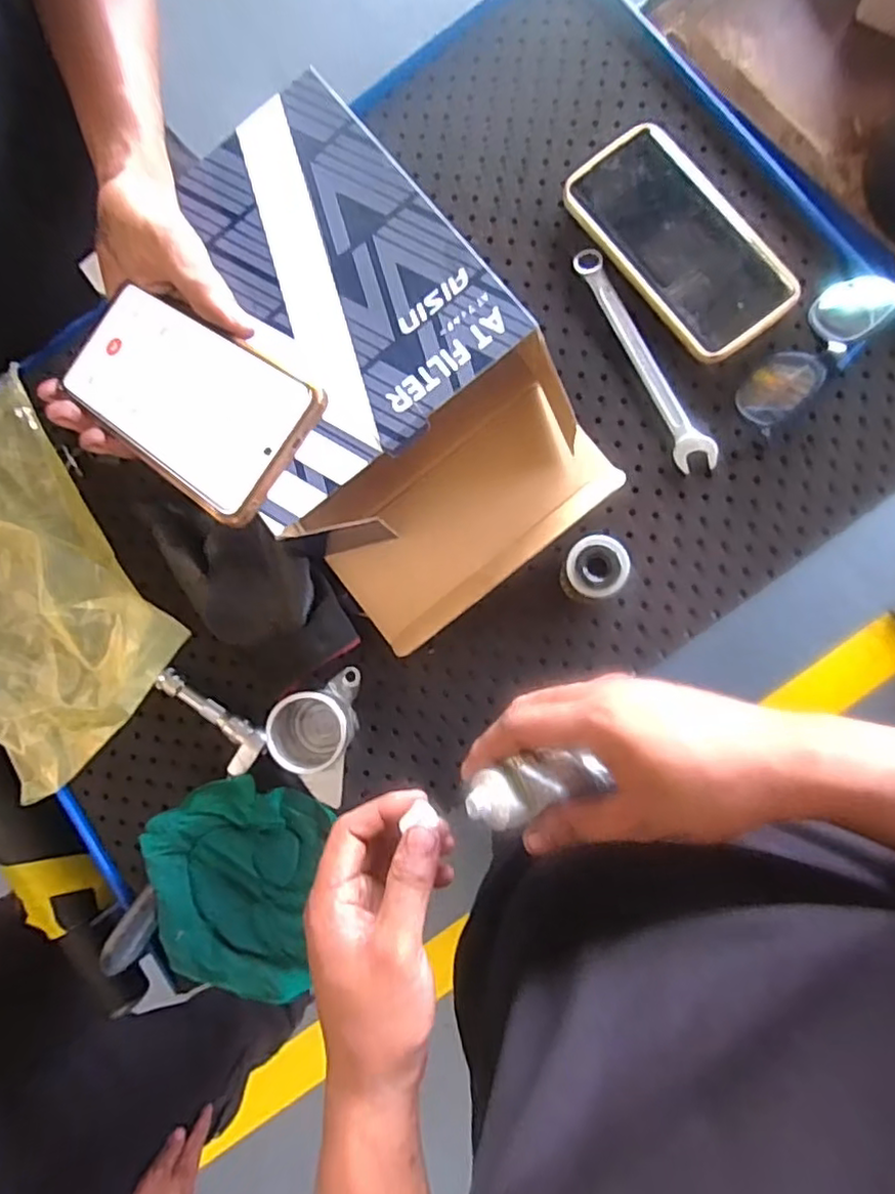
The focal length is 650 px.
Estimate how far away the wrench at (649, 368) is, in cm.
44.5
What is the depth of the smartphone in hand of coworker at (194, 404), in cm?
33.1
